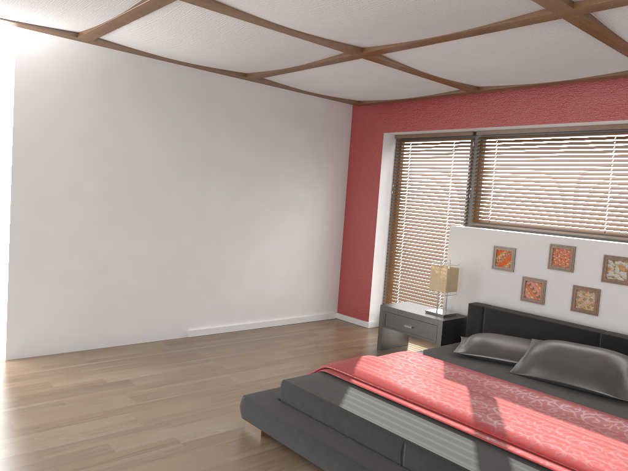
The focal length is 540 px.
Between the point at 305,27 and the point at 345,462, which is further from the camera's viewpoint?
the point at 305,27

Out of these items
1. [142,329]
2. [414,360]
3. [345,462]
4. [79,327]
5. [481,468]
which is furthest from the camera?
[142,329]

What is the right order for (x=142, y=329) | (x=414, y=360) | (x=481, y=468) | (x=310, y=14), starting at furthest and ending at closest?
(x=142, y=329) → (x=414, y=360) → (x=310, y=14) → (x=481, y=468)

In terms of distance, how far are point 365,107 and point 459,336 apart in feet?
8.84

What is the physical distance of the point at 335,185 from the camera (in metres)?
6.06

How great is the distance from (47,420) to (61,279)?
143 cm

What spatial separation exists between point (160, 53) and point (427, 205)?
2.95 metres

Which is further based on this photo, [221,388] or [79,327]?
[79,327]

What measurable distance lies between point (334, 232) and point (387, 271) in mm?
744

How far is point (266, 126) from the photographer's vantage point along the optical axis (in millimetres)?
5376

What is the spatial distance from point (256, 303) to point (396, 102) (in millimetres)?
2443

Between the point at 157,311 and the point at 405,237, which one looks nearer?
the point at 157,311

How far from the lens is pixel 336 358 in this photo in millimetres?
4701

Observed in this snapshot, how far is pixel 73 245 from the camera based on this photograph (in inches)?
169

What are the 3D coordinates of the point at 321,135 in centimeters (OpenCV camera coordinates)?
(8, -107, 586)

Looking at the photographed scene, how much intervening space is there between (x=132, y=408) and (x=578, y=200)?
3.69m

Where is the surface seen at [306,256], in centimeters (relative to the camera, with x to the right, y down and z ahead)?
(-8, 22, 589)

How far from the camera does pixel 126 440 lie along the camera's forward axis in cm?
293

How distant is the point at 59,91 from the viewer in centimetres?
411

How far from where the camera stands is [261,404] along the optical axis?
308cm

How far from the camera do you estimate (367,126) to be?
19.5 ft

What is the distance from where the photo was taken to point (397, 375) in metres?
3.22

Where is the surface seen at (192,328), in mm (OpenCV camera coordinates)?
(-1128, 865, 5066)
